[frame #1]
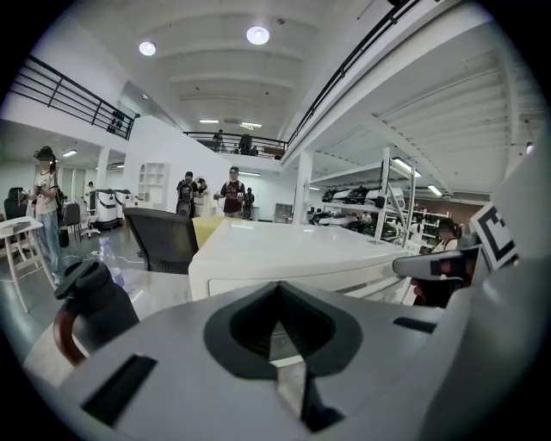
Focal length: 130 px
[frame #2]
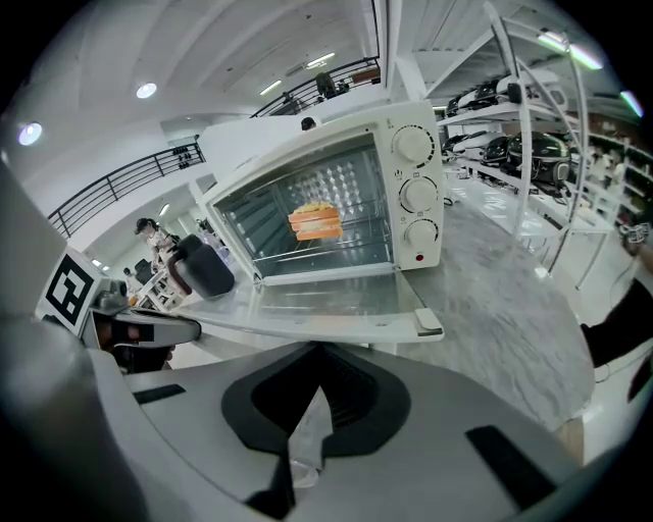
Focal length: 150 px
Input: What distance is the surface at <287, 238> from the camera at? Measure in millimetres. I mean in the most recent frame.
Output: 509 millimeters
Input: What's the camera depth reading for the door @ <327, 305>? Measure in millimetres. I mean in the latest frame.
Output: 282 millimeters
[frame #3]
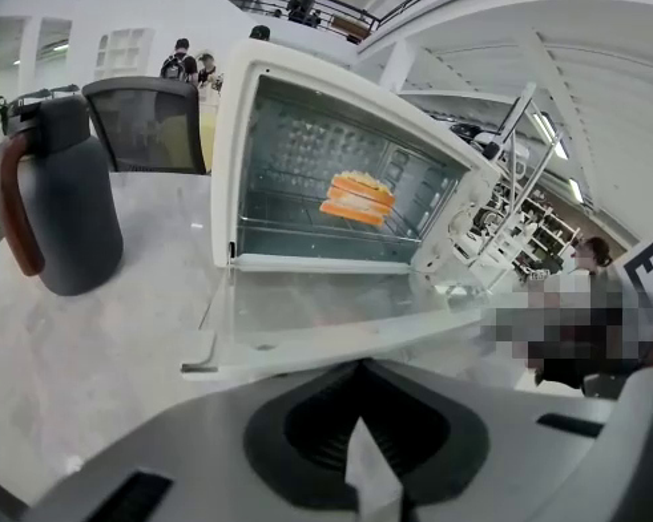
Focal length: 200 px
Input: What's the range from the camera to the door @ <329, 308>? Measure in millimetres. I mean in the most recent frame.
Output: 275 millimeters
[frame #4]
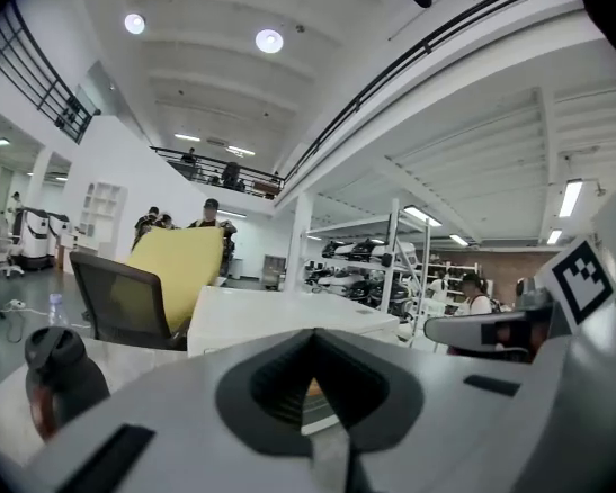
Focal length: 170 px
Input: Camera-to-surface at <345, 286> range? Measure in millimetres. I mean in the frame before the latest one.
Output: 322 millimeters
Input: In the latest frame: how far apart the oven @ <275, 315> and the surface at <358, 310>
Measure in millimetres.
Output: 219 millimeters
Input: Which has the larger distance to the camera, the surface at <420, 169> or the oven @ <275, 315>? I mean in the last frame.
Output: the surface at <420, 169>
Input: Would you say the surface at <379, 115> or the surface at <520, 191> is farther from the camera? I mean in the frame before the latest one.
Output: the surface at <520, 191>
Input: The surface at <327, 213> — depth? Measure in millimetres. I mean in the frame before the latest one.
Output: 309 millimeters
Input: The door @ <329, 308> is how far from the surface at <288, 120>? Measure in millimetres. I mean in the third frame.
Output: 243 millimeters
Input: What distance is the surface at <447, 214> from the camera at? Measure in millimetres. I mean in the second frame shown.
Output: 387 millimeters
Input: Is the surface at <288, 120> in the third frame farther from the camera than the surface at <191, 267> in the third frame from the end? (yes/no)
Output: no
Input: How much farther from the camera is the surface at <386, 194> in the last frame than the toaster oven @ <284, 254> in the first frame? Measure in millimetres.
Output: 2945 millimeters
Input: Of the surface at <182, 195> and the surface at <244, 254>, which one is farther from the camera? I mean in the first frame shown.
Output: the surface at <182, 195>
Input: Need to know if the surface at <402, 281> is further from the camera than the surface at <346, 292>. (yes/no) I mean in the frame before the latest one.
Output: yes
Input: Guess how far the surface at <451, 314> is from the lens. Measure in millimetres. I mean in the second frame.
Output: 182 millimeters
